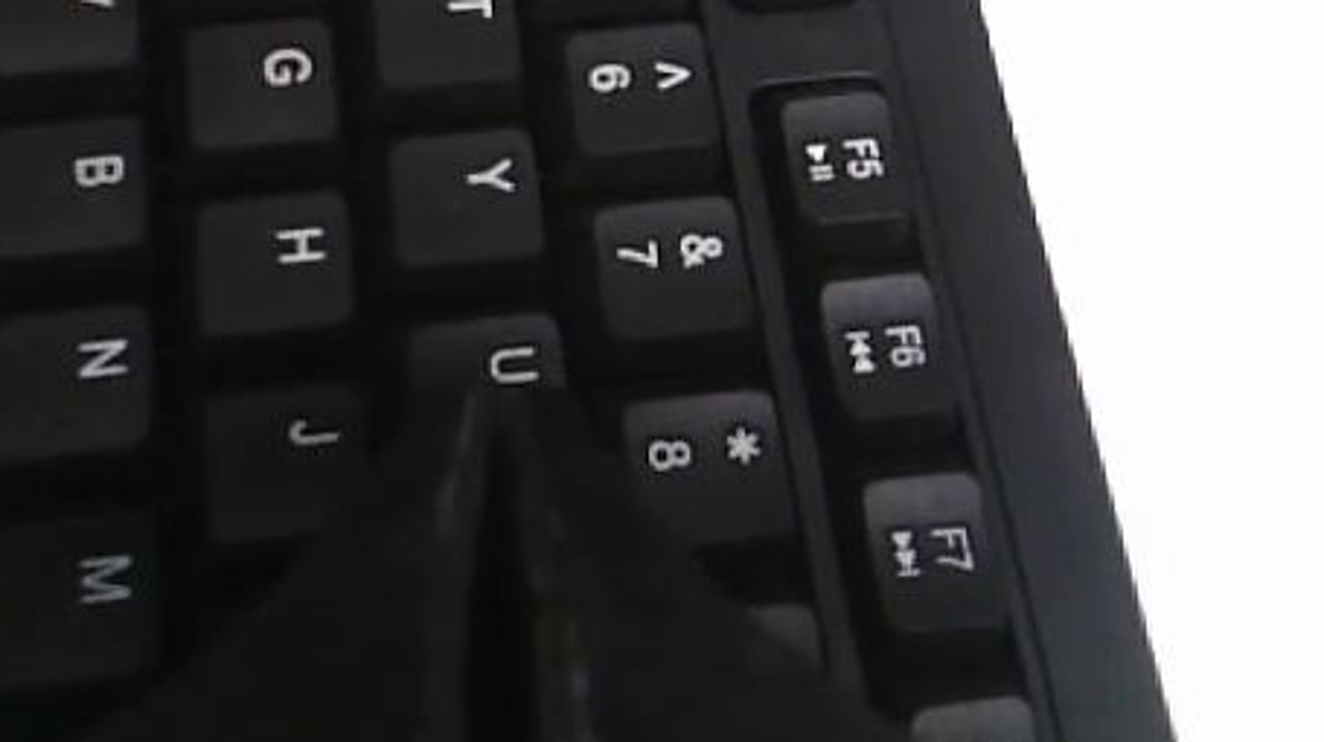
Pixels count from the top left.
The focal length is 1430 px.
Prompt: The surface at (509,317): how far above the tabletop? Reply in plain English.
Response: Its height is 2.0cm.

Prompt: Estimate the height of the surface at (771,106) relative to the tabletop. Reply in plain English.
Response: It's 2.0cm up.

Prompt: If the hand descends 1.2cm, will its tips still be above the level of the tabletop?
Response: Yes

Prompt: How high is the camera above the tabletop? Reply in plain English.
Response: It's 15.1cm up.

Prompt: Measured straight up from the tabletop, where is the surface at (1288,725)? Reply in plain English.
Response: It's 0.0cm up.

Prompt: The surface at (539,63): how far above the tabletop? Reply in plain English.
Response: It's 1.7cm up.

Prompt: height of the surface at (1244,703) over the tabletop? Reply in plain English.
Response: It's 0.0cm up.

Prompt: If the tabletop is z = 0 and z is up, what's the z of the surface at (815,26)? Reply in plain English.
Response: It's 1.8cm up.

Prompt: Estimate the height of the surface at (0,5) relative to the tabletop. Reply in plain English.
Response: Its height is 1.8cm.

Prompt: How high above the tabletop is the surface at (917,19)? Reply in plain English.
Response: Its height is 1.8cm.

